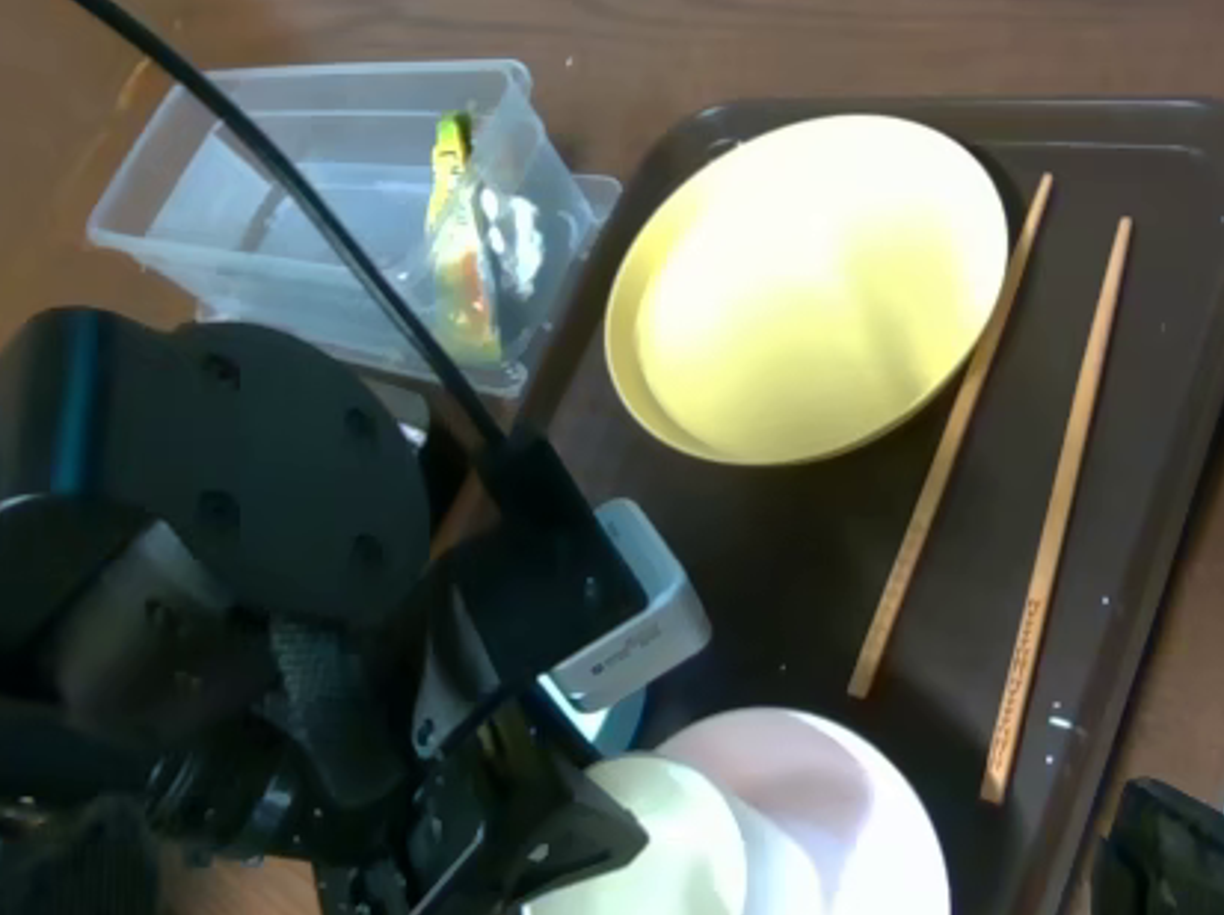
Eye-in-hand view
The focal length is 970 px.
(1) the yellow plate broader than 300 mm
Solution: no
